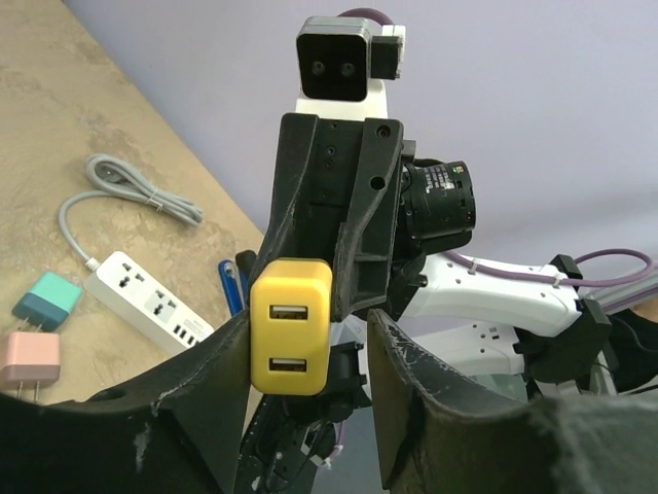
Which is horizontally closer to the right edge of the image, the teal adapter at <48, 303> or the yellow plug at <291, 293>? the yellow plug
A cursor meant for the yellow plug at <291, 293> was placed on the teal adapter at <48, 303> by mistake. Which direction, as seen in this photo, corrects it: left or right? right
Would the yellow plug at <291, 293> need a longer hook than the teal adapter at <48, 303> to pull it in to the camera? no
